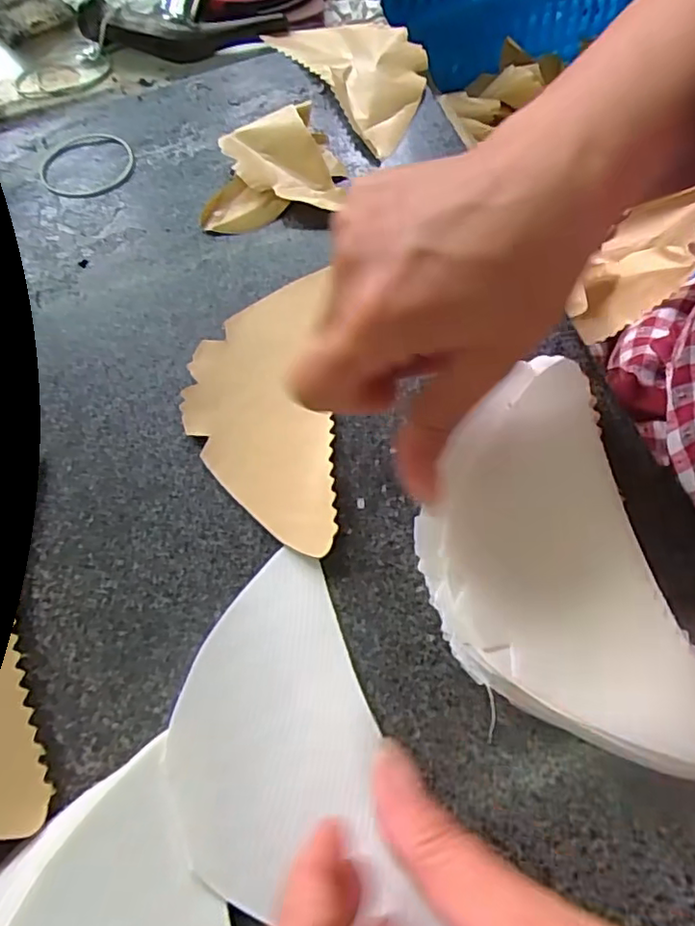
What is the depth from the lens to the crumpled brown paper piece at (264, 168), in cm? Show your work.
Edge pixels: (204, 209), (338, 208)
Physical span parallel to the image plane ≈ 7.8 cm
Span in pixels = √((338 − 204)² + (209 − 208)²) = 134 px
Focal length ≈ 600 px
Depth = focal length × physical span / span in pixels = 600 × 7.8 / 134 = 34.9 cm
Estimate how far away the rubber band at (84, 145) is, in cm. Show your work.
Edge pixels: (40, 178), (135, 155)
Physical span parallel to the image plane ≈ 6.1 cm
Span in pixels = √((135 − 40)² + (178 − 155)²) = 98 px
Depth = focal length × physical span / span in pixels = 600 × 6.1 / 98 = 37.3 cm
